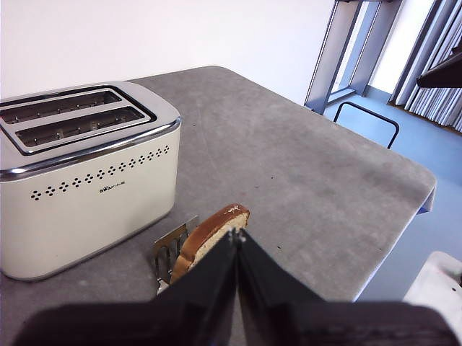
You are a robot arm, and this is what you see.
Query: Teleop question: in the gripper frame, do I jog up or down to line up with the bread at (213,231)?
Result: down
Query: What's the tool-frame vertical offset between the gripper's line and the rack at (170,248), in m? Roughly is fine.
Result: 0.20 m down
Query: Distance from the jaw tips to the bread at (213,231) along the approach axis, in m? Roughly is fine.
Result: 0.18 m
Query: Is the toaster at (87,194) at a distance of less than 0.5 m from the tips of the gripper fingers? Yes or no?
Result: yes
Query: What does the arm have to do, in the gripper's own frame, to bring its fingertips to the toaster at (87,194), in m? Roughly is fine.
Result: 0.17 m left, then 0.08 m down, then 0.22 m forward
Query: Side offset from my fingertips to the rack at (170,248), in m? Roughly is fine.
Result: 0.10 m left
